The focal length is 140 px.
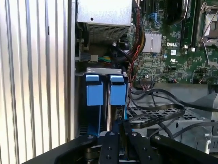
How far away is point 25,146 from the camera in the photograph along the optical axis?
1.037 feet

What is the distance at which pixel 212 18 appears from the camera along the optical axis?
1.047 feet

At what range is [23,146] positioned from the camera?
0.315 m

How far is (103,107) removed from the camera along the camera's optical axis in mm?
197

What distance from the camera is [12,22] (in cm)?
28.2

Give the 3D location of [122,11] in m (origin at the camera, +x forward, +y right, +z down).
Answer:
(0.154, 0.016, -0.083)

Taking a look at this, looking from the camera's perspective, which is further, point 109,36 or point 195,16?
point 195,16

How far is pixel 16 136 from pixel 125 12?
34.8cm

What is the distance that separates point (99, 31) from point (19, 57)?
0.213 m

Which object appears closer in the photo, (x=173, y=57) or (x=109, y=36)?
(x=109, y=36)

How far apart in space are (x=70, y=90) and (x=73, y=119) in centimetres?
3.6

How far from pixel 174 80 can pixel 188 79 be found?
0.050 metres

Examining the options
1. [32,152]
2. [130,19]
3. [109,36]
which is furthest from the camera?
[32,152]

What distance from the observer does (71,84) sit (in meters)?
0.152

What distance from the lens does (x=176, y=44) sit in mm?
318

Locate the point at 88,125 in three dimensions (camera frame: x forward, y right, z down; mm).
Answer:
(261, -39, 81)

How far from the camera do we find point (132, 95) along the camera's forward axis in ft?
1.067

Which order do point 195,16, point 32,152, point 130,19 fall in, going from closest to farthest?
point 130,19
point 195,16
point 32,152

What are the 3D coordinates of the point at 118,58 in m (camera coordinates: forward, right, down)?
(0.251, 0.019, -0.047)

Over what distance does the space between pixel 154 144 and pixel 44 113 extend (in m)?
0.285

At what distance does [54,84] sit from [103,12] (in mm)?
215

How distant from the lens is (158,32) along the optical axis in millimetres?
307
